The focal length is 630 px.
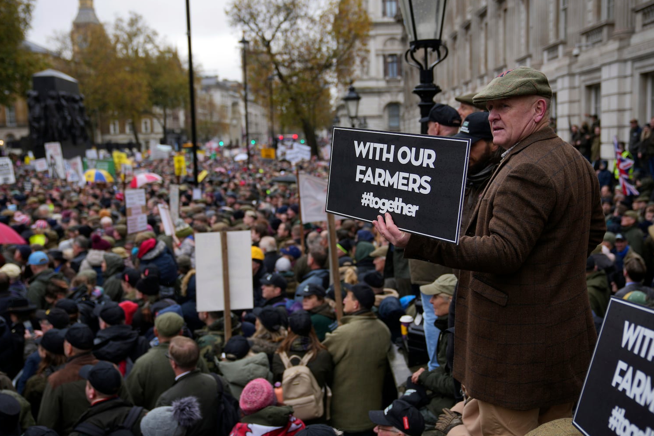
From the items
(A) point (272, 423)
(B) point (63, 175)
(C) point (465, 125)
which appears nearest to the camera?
(C) point (465, 125)

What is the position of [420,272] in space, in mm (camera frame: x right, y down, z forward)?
(741, 431, 4998)

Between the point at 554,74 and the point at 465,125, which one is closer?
the point at 465,125

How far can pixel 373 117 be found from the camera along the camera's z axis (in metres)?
66.4

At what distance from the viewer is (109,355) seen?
537 centimetres

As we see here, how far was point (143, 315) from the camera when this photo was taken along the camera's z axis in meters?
6.60

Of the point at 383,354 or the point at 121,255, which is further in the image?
the point at 121,255

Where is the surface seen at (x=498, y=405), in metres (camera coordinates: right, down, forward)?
(0.65, 0.71, 2.40)

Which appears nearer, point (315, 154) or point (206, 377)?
point (206, 377)

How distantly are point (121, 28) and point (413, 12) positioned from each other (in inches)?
2957

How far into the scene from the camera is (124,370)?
5462 mm

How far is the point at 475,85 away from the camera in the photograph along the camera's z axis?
31.5 meters

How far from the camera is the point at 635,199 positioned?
38.4 feet

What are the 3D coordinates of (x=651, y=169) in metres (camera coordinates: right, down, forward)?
(7.44, -1.11, 14.47)

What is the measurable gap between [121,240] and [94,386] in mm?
8365

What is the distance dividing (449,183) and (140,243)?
7932 millimetres

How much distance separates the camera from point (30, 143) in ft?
105

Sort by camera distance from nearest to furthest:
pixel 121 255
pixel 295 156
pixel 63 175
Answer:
pixel 121 255 < pixel 295 156 < pixel 63 175

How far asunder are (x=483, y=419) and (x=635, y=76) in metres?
15.5

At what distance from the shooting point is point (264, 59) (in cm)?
4643

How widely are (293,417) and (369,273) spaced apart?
2.60 metres

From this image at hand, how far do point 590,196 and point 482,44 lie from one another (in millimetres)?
29549

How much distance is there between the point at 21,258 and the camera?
1005 cm
